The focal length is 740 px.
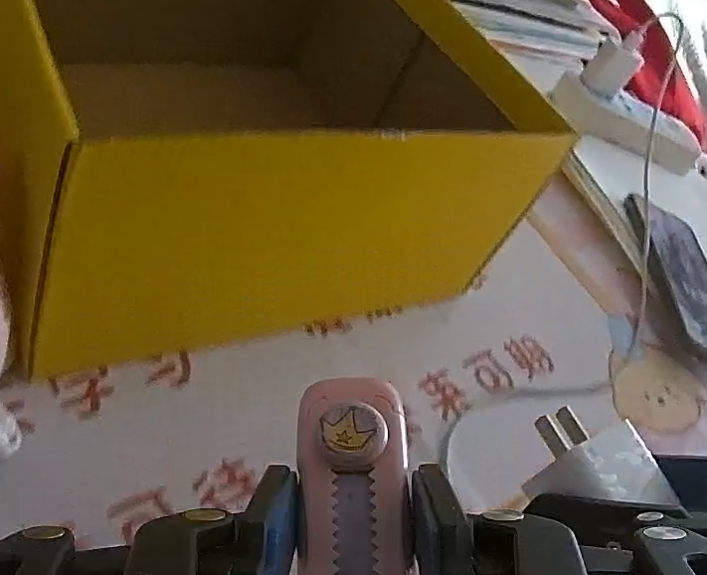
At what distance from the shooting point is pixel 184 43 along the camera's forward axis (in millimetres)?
444

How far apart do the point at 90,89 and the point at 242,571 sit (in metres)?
0.37

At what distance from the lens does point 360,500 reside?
0.474 feet

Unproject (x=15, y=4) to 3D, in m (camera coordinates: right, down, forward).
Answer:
(-0.120, -0.101, 0.233)

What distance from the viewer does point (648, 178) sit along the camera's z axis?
2.082ft

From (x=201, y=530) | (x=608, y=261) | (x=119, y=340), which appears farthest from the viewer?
(x=608, y=261)

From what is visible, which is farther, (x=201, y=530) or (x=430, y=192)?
(x=430, y=192)

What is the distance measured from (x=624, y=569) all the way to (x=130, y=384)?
23.6 centimetres

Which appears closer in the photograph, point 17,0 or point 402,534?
point 402,534

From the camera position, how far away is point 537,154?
32.9cm

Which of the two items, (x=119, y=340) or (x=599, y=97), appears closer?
(x=119, y=340)

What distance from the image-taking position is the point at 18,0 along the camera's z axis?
0.23m

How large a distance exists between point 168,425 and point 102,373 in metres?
0.03

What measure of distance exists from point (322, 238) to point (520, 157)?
0.10 meters

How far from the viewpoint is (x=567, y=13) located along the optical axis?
0.67 m

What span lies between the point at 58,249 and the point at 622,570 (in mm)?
190

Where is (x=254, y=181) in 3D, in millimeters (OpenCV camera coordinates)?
(-33, -35, 245)

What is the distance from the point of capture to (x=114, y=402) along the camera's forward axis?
282 millimetres

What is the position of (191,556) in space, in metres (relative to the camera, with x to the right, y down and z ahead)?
(-0.021, 0.034, 0.089)

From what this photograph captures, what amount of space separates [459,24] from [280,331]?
0.19 meters

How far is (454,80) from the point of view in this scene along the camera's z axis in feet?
1.29

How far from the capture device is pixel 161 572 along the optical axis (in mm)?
84

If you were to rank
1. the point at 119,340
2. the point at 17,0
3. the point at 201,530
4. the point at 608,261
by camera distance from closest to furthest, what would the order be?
the point at 201,530 < the point at 17,0 < the point at 119,340 < the point at 608,261
